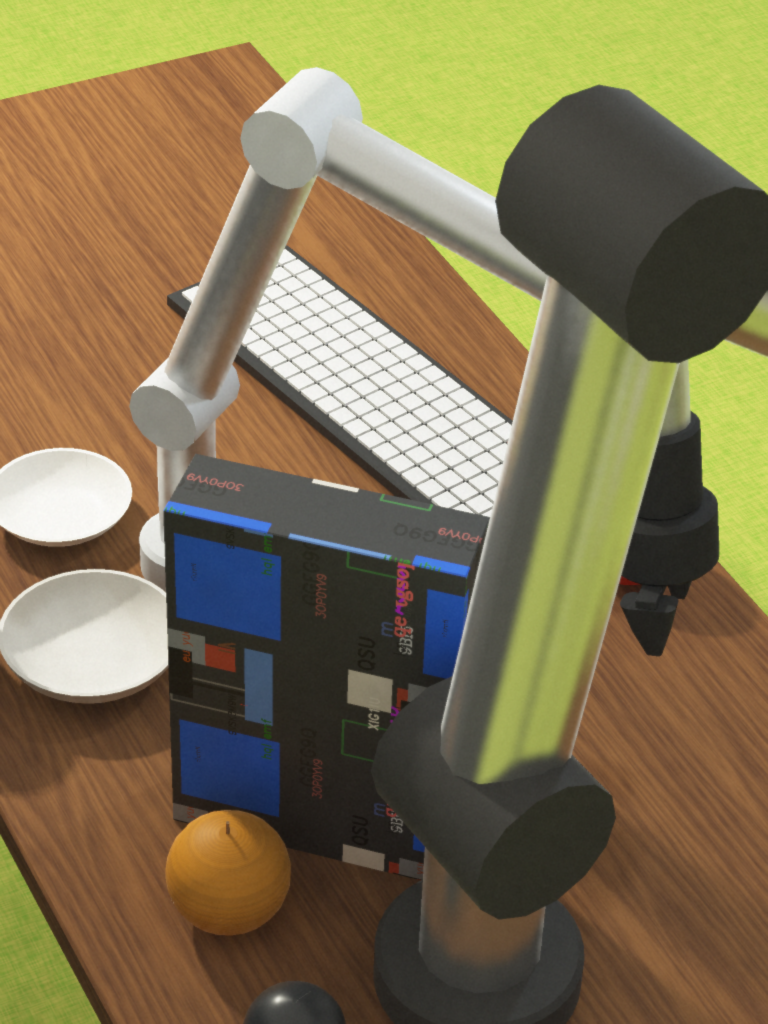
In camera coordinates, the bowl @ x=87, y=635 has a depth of 6.3 ft.
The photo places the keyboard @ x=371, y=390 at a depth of 7.0 ft.
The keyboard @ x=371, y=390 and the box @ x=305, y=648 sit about 1.7 ft from each other.
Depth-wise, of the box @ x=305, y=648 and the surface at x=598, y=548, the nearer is the surface at x=598, y=548.
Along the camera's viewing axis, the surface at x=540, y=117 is 4.4 ft out.
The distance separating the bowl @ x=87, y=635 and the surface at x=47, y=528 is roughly 0.4 ft.
